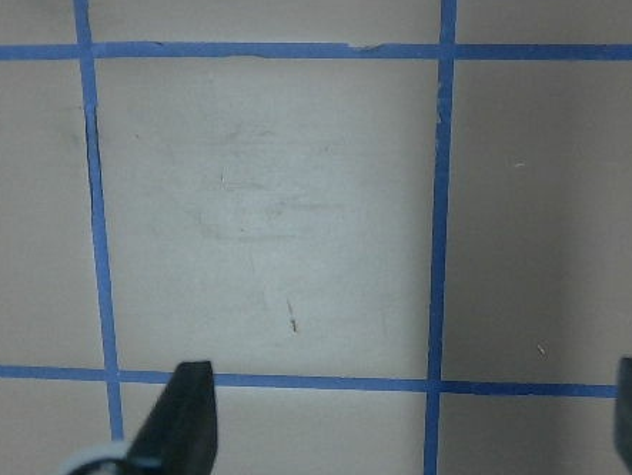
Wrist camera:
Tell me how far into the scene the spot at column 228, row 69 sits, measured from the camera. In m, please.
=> 0.441 m
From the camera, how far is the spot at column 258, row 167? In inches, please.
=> 18.0 in
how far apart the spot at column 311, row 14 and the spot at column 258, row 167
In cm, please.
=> 10.7 cm
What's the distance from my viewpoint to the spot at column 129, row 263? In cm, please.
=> 48.8 cm
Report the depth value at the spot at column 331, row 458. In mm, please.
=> 510 mm
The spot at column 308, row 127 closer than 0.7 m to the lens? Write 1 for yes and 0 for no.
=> 1
